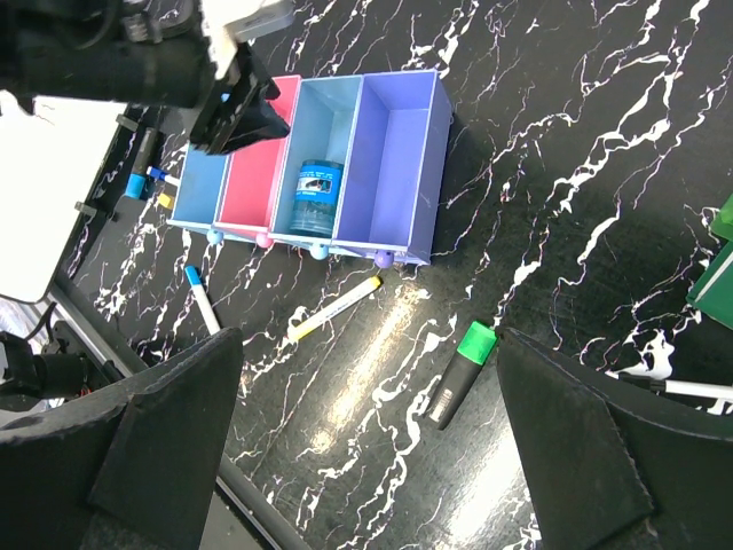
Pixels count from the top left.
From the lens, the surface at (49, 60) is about 261 mm away.
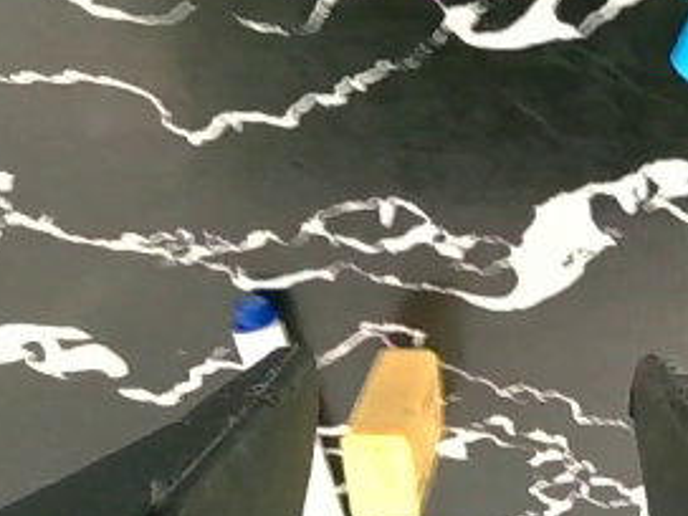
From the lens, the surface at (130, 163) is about 211 mm away.
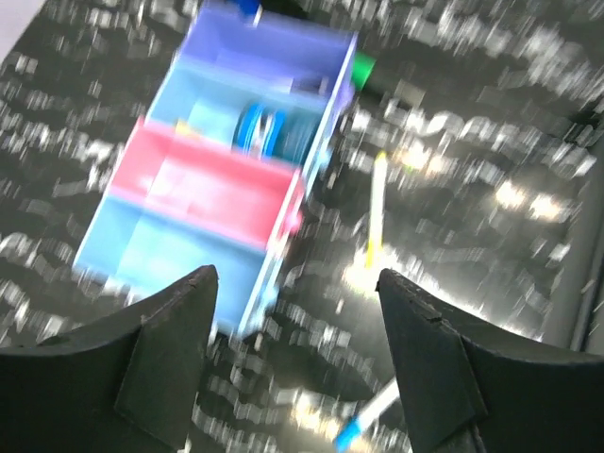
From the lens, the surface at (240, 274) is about 384 mm away.
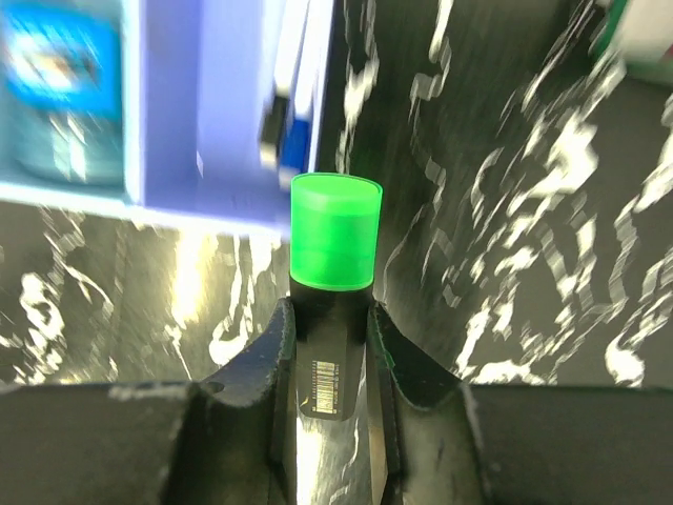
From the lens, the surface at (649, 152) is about 227 mm away.
